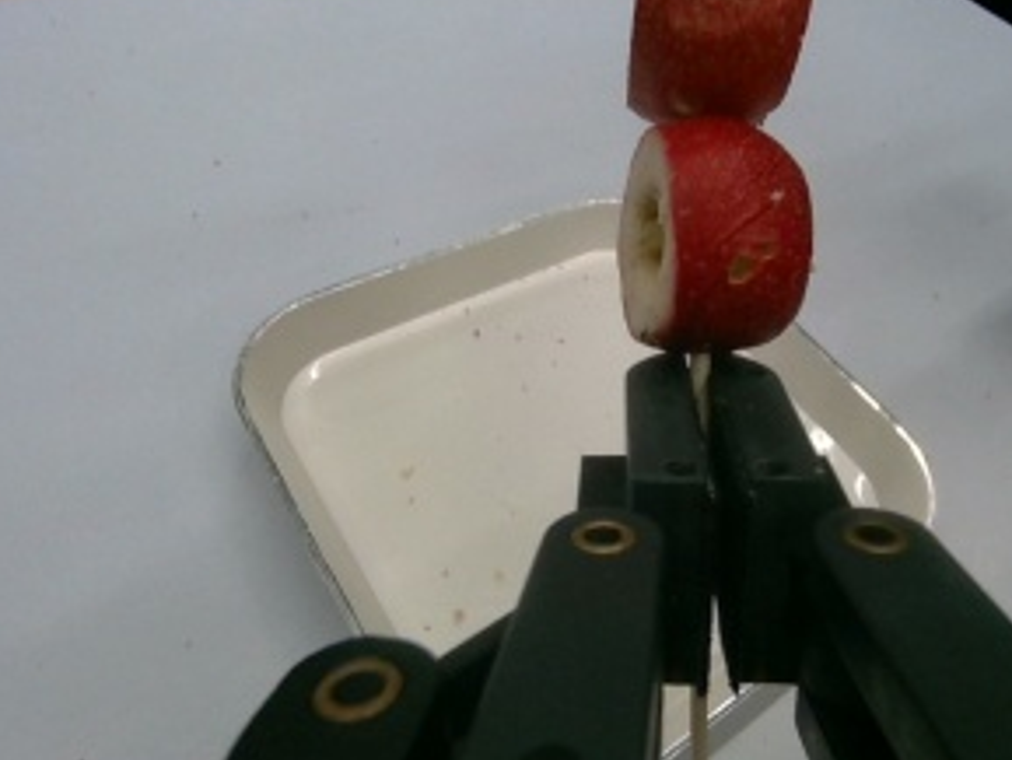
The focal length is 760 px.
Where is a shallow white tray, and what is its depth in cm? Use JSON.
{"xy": [428, 380], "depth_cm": 22.0}
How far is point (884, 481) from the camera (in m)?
0.218
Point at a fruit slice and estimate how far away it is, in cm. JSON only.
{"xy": [716, 204], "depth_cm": 8.5}
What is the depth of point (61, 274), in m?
0.225
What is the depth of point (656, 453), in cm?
8.3
